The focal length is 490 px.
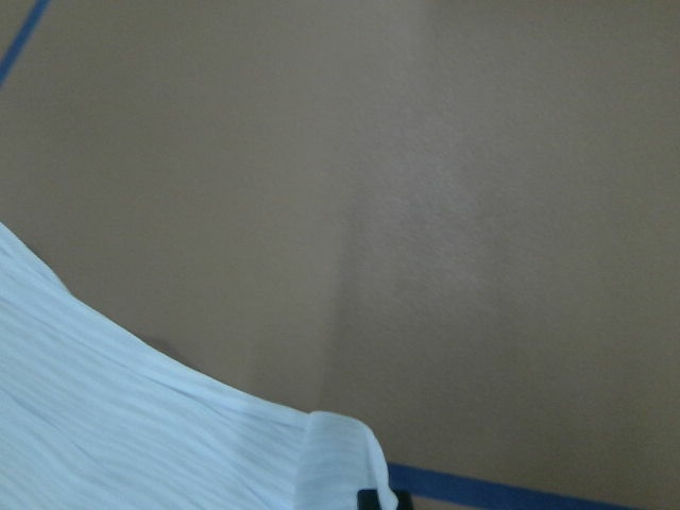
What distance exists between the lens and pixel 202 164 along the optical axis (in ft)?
0.852

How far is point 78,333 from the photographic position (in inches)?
8.89

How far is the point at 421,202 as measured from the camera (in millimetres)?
240

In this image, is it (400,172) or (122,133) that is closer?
(400,172)

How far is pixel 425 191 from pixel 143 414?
163 millimetres

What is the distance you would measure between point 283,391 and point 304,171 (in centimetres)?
11.0

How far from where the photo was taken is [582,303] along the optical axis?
0.213 metres

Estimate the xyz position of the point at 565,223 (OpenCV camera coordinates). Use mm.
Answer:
(105, -14, 229)

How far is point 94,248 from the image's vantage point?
24.4 cm

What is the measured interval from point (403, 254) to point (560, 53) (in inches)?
5.88

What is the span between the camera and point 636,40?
0.885 ft

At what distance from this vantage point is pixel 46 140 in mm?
274

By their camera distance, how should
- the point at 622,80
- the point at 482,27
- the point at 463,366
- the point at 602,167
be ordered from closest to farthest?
the point at 463,366
the point at 602,167
the point at 622,80
the point at 482,27

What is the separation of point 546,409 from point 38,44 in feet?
1.154

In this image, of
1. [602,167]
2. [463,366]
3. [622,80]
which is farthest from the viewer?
[622,80]

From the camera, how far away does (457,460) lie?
7.57 inches

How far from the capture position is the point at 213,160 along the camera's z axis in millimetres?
260

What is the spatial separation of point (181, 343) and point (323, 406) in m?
0.070

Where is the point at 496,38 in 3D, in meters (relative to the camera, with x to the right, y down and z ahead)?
(0.088, -0.122, 0.278)

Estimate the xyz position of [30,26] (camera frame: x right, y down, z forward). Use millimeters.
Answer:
(-200, -147, 314)

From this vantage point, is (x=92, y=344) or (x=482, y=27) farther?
(x=482, y=27)

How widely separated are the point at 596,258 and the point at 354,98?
0.147 meters

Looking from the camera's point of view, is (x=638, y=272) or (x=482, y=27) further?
(x=482, y=27)
